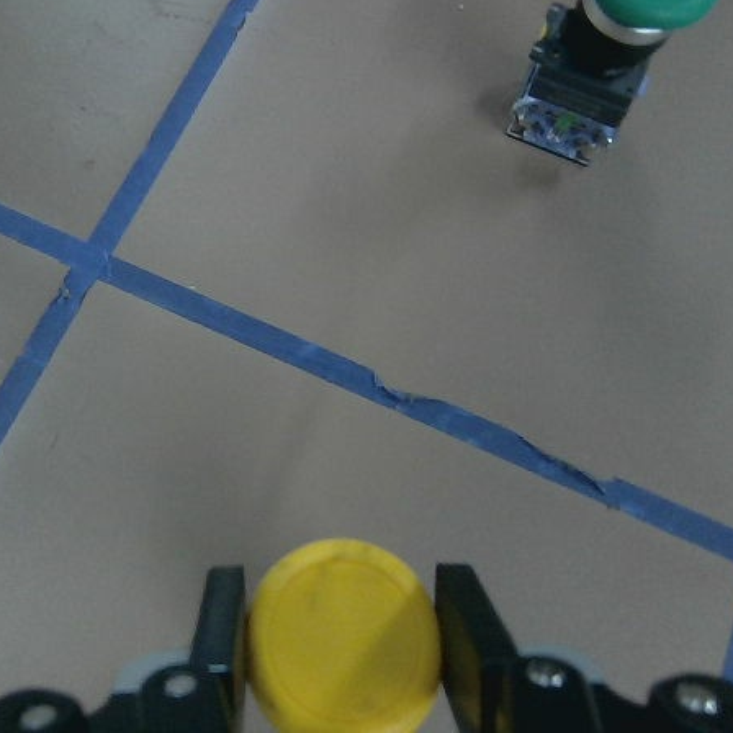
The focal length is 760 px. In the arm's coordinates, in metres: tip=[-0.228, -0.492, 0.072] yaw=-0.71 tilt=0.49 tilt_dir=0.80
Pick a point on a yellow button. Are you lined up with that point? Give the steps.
Yellow button: pixel (342, 634)
Spot straight below the gripper: (339, 614)
Gap right in the image ≈ 0.000 m
Gap up in the image ≈ -0.004 m
Image right, in the arm's axes = (cos(yaw), sin(yaw)) = (cos(-0.71), sin(-0.71)) = (0.758, -0.652)
Image up, in the arm's axes = (-sin(yaw), cos(yaw)) = (0.652, 0.758)
Move = gap right × image right + gap up × image up = 0.000 × (0.758, -0.652) + (-0.004) × (0.652, 0.758) = (-0.003, -0.003) m
Goal = tip + move = (-0.228, -0.492) + (-0.003, -0.003) = (-0.231, -0.495) m
Length of the move = √((-0.003)² + (-0.003)²) = 0.004 m
Lined up (within 0.02 m)? 0.004 < 0.02, so yes
